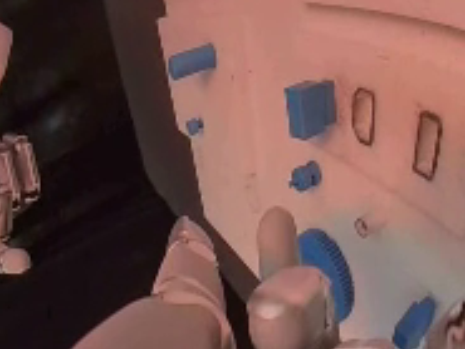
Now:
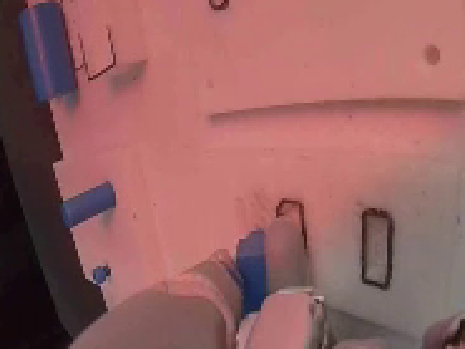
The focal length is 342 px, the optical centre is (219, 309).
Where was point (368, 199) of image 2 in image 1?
[426, 103]
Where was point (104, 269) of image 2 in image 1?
[197, 122]
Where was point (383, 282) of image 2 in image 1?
[428, 175]
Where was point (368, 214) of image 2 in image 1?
[424, 115]
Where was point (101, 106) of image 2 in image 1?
out of view
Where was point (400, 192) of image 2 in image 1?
[452, 104]
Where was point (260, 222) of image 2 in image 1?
[339, 102]
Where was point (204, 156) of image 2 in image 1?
[300, 37]
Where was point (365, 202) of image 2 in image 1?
[423, 105]
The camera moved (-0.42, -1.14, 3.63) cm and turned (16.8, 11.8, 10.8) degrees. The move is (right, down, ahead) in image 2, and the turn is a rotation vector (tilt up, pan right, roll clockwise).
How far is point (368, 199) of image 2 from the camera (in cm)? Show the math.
In image 1: (426, 103)
Lens distortion: too large to triangulate
Estimated depth ≈ 10.8 cm
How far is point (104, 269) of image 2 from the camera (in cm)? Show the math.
In image 1: (197, 122)
Lens distortion: too large to triangulate
Estimated depth ≈ 28.7 cm
